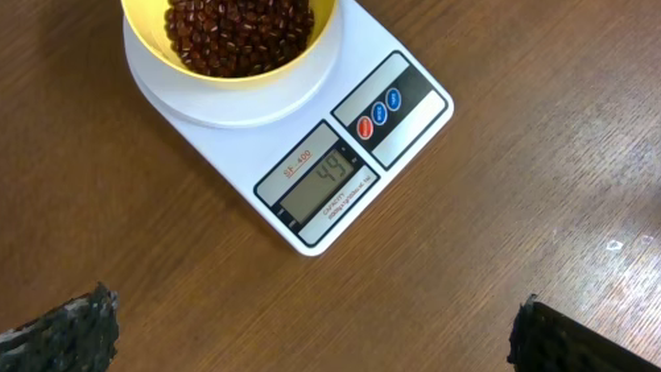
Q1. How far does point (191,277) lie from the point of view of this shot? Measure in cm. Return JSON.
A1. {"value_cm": 28.8}

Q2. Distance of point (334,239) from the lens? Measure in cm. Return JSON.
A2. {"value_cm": 28.6}

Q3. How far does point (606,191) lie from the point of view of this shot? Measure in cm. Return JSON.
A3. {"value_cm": 32.2}

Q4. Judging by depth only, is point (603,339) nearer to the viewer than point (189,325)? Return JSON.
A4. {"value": true}

